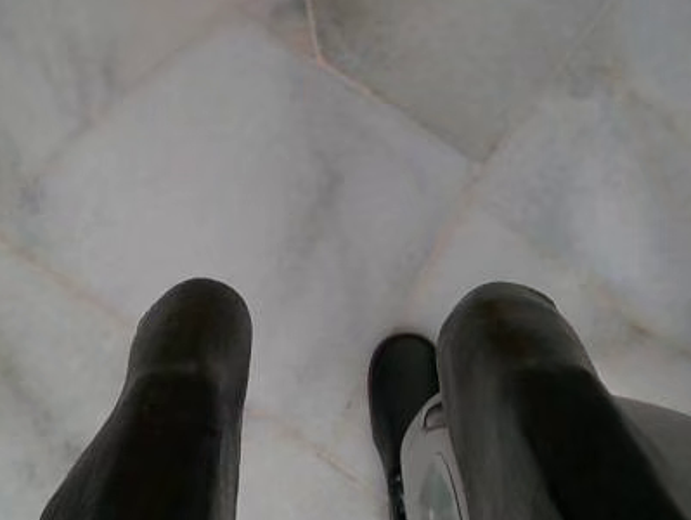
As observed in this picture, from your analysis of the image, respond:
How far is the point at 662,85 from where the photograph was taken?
2.079 feet

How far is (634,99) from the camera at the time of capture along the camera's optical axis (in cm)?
63.4

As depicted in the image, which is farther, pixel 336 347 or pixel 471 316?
pixel 336 347

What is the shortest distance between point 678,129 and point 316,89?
0.314 metres

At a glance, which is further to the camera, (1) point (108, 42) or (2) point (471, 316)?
(1) point (108, 42)

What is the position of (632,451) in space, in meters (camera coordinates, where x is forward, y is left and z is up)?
(0.068, -0.027, -0.018)

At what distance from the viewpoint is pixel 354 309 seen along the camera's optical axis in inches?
24.88

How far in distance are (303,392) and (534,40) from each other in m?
0.368

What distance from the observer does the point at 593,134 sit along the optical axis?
633mm

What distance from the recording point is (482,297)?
10.3 centimetres

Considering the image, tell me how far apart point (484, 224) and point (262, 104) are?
0.730ft

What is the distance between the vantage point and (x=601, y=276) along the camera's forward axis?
2.079 ft

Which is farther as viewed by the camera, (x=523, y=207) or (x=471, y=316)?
(x=523, y=207)

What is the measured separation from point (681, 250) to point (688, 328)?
6.8 centimetres

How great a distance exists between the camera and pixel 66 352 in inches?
24.98

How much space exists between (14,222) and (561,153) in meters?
0.496

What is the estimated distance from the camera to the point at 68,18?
635 millimetres

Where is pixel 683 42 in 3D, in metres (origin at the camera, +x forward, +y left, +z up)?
(0.634, -0.288, 0.185)

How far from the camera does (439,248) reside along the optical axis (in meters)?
0.632

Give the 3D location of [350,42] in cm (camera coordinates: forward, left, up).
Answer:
(63.4, -0.4, 19.0)

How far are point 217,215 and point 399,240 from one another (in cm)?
16.4
